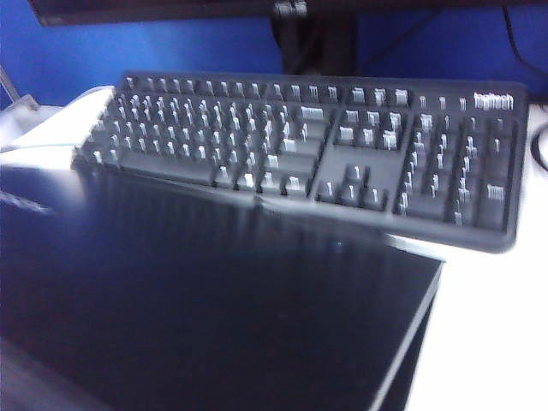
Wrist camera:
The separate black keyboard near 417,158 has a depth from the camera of 31.2 centimeters.
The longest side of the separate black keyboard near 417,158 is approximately 42.4 centimeters.
